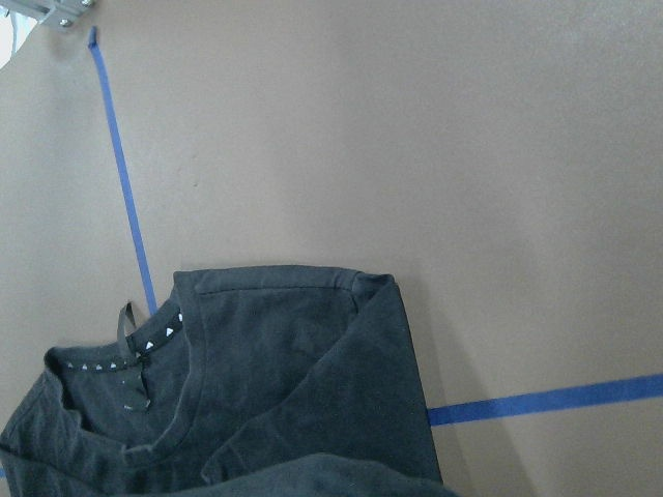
In this image, the depth of the spot at pixel (497, 115) is roughly 10 in.
The camera is separated from the spot at pixel (340, 260) by 12 in.
The spot at pixel (37, 366) is at a depth of 18 in.
From the lens, the spot at pixel (143, 100) is about 15 in away.
Between the spot at pixel (71, 381) and the spot at pixel (394, 139), the one that comes first in depth is the spot at pixel (394, 139).
